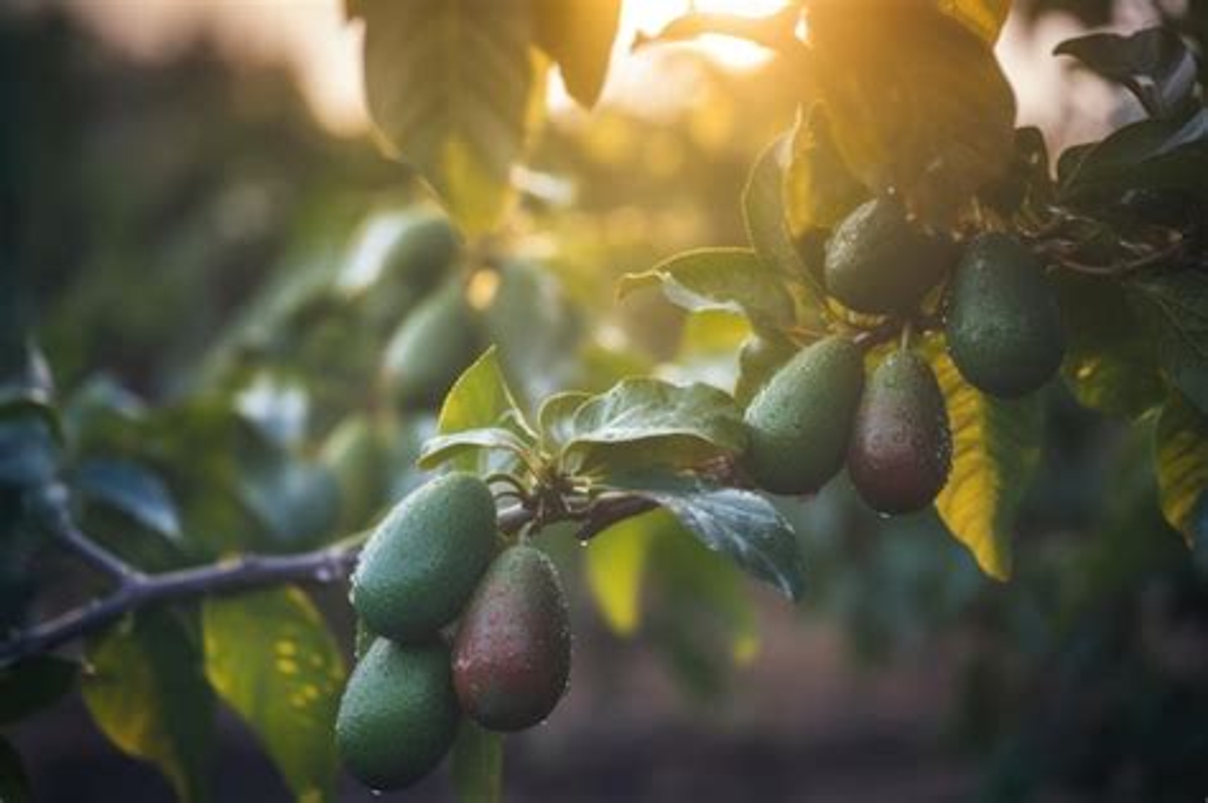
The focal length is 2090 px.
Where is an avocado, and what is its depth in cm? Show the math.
Pixel: (513, 643)
Opposite edges: (500, 730), (528, 546)
Size in the image = √((528 − 500)² + (730 − 546)²) = 186 px
Physical size ≈ 10.0 cm
Distance = focal length × physical size / size in the image = 2090 × 10.0 / 186 = 112.4 cm
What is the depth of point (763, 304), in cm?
125.5
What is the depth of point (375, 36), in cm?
119.1
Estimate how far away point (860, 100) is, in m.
1.106
